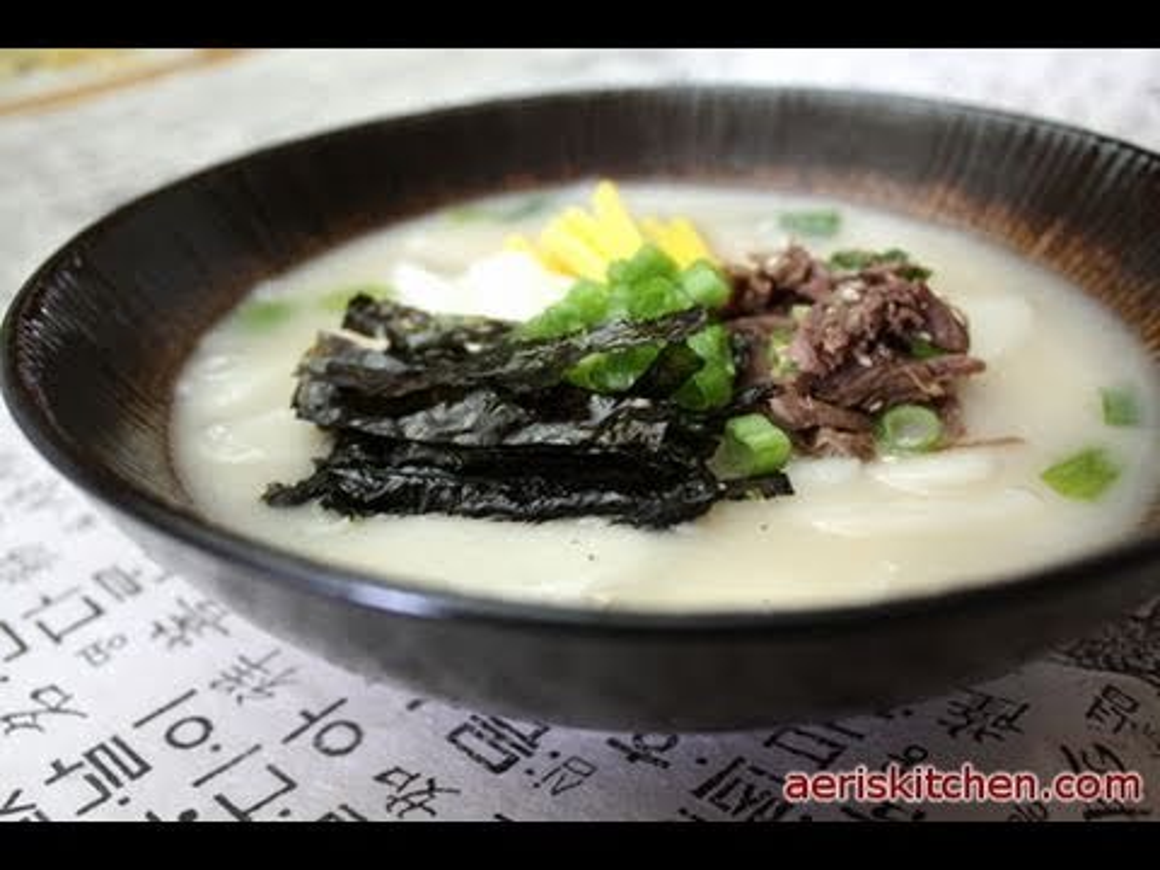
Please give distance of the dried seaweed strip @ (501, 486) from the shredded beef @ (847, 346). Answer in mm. They're about 62 mm apart.
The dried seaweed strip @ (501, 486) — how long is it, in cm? I make the dried seaweed strip @ (501, 486) about 6.7 cm.
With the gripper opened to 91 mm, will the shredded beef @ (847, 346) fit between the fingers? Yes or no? yes
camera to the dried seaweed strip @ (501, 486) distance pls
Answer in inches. Looks like 11.6 in.
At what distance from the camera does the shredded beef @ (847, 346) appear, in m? About 0.313 m from the camera.
